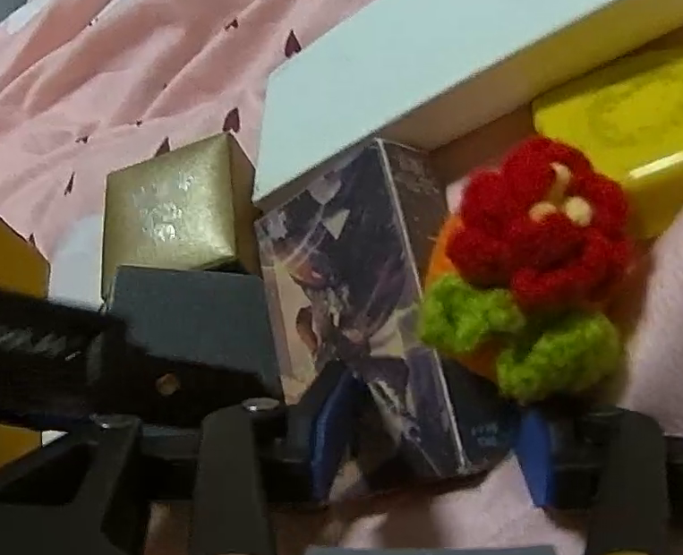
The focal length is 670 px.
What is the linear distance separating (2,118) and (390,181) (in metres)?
0.448

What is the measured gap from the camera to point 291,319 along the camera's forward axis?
7.14 inches

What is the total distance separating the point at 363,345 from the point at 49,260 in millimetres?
259

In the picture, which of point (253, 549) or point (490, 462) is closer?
point (253, 549)

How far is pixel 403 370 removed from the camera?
5.22 inches

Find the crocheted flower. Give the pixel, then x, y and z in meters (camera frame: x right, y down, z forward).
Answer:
[533, 273], at (0.029, 0.000, 0.100)

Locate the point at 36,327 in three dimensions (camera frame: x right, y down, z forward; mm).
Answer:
(-63, 11, 127)

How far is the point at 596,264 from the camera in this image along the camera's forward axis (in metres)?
0.096

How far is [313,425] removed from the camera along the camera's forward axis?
10.7cm

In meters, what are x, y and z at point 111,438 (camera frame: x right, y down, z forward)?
(-0.033, 0.023, 0.089)

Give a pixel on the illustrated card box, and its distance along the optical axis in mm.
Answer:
(368, 297), 159 mm

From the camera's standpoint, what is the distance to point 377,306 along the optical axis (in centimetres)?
15.4

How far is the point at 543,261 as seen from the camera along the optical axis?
9.9 centimetres

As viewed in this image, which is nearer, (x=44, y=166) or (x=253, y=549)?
(x=253, y=549)

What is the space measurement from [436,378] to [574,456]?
0.039 metres

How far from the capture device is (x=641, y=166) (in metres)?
0.130

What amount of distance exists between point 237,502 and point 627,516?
4.4 centimetres

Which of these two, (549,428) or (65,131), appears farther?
(65,131)

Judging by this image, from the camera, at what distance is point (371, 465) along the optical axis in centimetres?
13.2
